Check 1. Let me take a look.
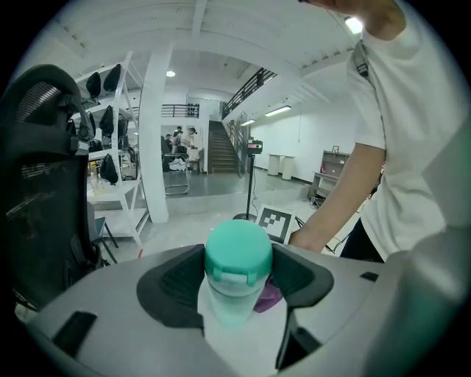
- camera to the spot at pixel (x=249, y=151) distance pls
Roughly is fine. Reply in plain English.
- The z-distance from the camera to the spot at pixel (x=249, y=151) is 1.3 metres.
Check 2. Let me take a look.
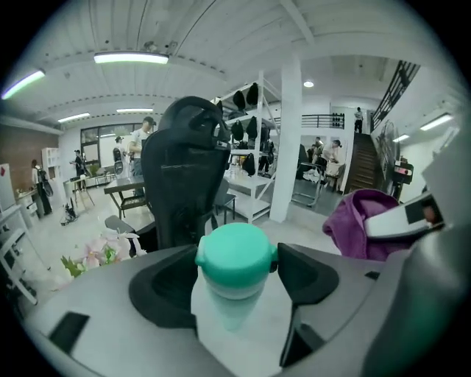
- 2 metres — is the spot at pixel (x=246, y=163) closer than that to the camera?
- yes
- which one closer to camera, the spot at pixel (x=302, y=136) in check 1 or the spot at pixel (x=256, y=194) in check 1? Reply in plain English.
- The nearer to the camera, of the spot at pixel (x=302, y=136) in check 1 and the spot at pixel (x=256, y=194) in check 1, is the spot at pixel (x=256, y=194) in check 1.
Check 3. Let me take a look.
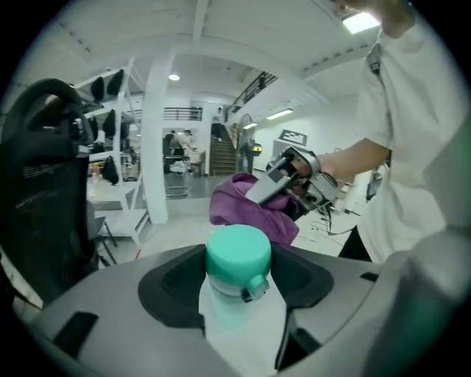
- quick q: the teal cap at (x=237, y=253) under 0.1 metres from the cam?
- yes
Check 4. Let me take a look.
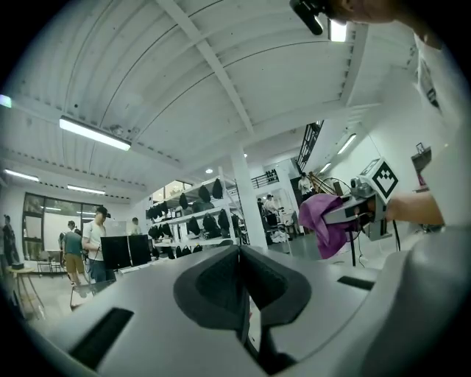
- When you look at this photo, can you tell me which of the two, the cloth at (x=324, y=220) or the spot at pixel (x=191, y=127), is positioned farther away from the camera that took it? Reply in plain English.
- Ranking the cloth at (x=324, y=220) and the spot at pixel (x=191, y=127) by depth, the farther comes out as the spot at pixel (x=191, y=127).
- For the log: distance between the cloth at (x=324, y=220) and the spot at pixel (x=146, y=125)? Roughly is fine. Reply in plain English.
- The direct distance between the cloth at (x=324, y=220) and the spot at pixel (x=146, y=125) works out to 2.4 metres.
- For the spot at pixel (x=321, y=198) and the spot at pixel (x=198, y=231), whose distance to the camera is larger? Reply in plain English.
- Comparing the spot at pixel (x=198, y=231) and the spot at pixel (x=321, y=198), the more distant object is the spot at pixel (x=198, y=231).
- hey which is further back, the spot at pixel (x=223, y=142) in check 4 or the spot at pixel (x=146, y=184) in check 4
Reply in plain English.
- Of the spot at pixel (x=223, y=142) in check 4 and the spot at pixel (x=146, y=184) in check 4, the one with the larger depth is the spot at pixel (x=146, y=184) in check 4.
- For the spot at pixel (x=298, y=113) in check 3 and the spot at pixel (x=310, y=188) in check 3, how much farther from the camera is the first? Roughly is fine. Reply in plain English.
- The extra depth of the spot at pixel (x=298, y=113) in check 3 over the spot at pixel (x=310, y=188) in check 3 is 2.9 metres.
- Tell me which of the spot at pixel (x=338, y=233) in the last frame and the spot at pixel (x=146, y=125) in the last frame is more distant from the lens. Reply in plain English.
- Checking the spot at pixel (x=338, y=233) in the last frame against the spot at pixel (x=146, y=125) in the last frame, the farther from the camera turns out to be the spot at pixel (x=146, y=125) in the last frame.
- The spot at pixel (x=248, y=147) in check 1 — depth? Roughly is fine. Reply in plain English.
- The z-distance from the camera to the spot at pixel (x=248, y=147) in check 1 is 1.2 metres.
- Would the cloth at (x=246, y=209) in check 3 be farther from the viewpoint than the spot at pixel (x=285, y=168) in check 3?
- no
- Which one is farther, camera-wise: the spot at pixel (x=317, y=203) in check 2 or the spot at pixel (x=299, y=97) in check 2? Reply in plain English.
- Of the spot at pixel (x=317, y=203) in check 2 and the spot at pixel (x=299, y=97) in check 2, the one with the larger depth is the spot at pixel (x=317, y=203) in check 2.
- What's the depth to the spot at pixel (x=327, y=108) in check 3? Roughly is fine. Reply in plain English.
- The spot at pixel (x=327, y=108) in check 3 appears at a camera distance of 2.1 metres.
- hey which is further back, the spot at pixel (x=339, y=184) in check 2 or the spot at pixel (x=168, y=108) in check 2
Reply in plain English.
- Looking at the spot at pixel (x=339, y=184) in check 2 and the spot at pixel (x=168, y=108) in check 2, the one further back is the spot at pixel (x=339, y=184) in check 2.
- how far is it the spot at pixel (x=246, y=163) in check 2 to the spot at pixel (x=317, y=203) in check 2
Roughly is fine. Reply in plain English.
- As the crow flies, the spot at pixel (x=246, y=163) in check 2 to the spot at pixel (x=317, y=203) in check 2 is 1.4 metres.
